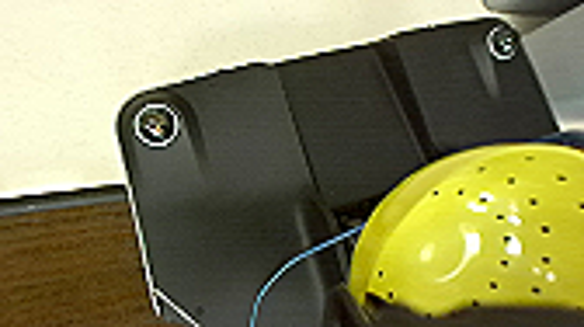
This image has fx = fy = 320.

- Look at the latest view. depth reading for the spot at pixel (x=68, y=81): 66 centimetres
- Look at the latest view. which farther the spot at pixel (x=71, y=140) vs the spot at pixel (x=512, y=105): The spot at pixel (x=71, y=140)
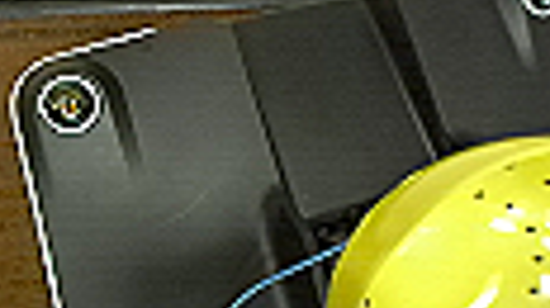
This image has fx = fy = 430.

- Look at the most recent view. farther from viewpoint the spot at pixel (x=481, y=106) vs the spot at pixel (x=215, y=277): The spot at pixel (x=481, y=106)
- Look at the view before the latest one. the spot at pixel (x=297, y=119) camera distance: 48 centimetres
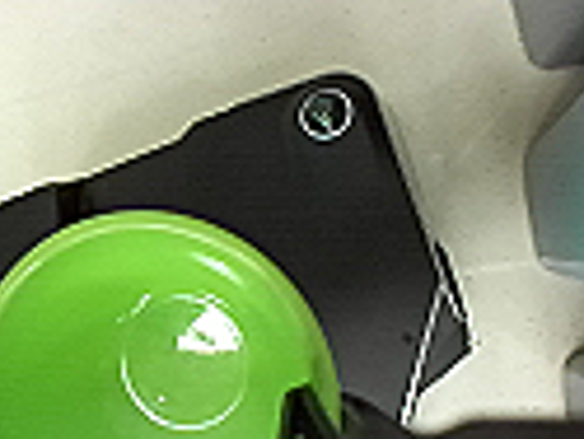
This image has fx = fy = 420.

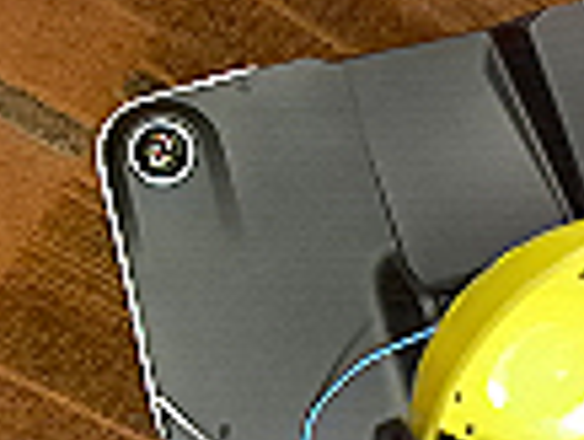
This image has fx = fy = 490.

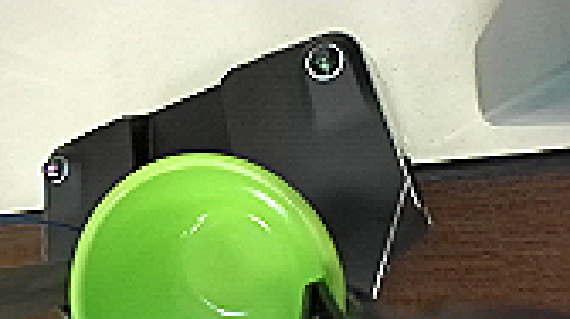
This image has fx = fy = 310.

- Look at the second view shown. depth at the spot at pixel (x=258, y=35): 50 centimetres
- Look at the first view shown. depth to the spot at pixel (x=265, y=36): 75 centimetres
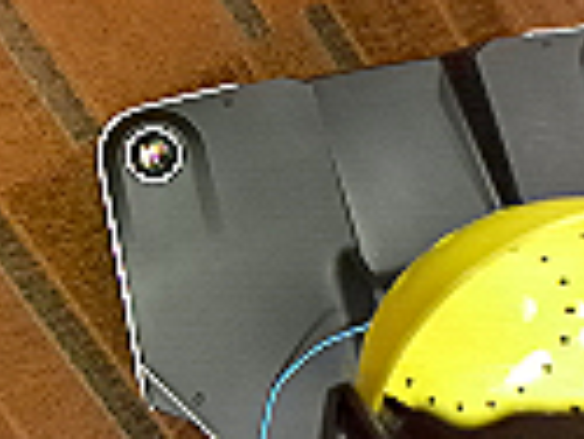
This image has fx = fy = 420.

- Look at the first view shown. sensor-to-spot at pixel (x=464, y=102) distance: 49 centimetres
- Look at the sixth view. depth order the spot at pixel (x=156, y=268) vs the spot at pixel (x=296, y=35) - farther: The spot at pixel (x=296, y=35)
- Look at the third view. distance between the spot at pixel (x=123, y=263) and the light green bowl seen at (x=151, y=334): 3 centimetres
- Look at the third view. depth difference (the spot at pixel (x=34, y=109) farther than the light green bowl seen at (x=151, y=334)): 68 centimetres
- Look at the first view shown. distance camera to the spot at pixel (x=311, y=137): 47 centimetres
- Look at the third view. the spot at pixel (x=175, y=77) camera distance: 80 centimetres
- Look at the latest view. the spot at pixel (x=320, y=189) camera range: 45 centimetres
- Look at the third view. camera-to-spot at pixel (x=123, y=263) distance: 16 centimetres
